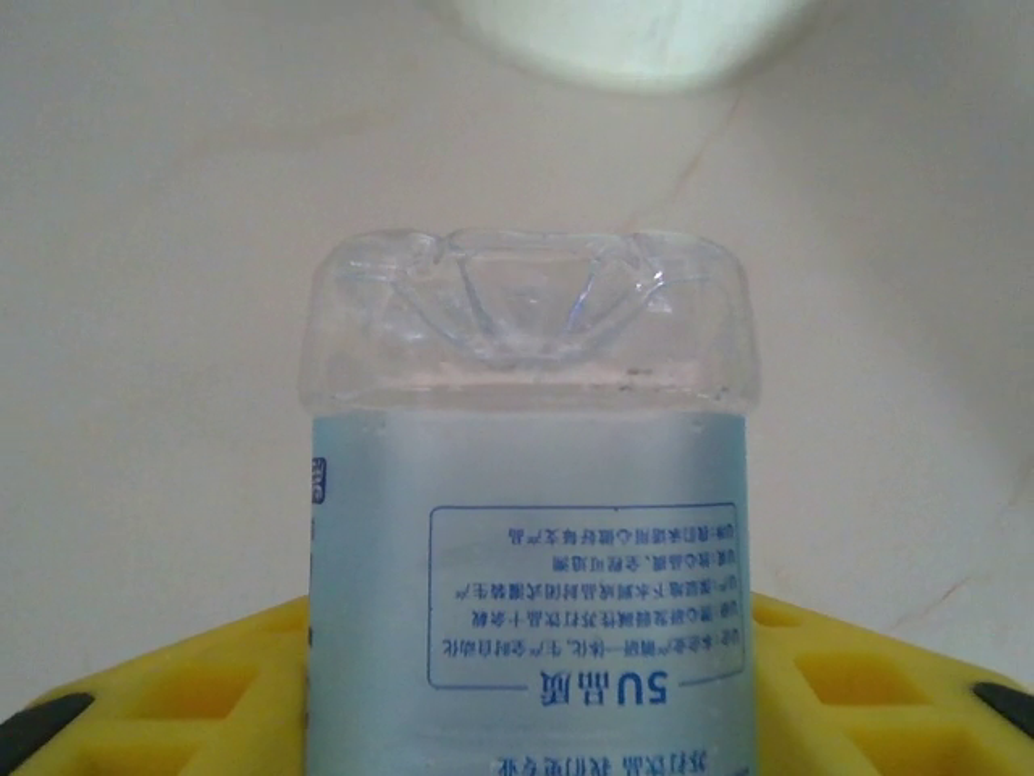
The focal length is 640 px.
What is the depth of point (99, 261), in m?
0.215
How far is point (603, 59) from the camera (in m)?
0.250
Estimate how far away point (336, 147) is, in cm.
24.2
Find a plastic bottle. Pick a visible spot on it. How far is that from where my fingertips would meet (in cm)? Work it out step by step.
Where the fingertips would meet: pixel (528, 623), depth ~ 9.4 cm
Plastic bottle: pixel (525, 487), depth ~ 6.2 cm
Ahead = object depth - fingertip depth = 6.2 - 9.4 = -3.2 cm
Right of the fingertips ~ -0.1 cm
Down from the fingertips ~ -2.5 cm
Distance = sqrt(ahead**2 + right**2 + down**2) = sqrt((-3.2)**2 + (-0.1)**2 + (-2.5)**2) = 4.1 cm
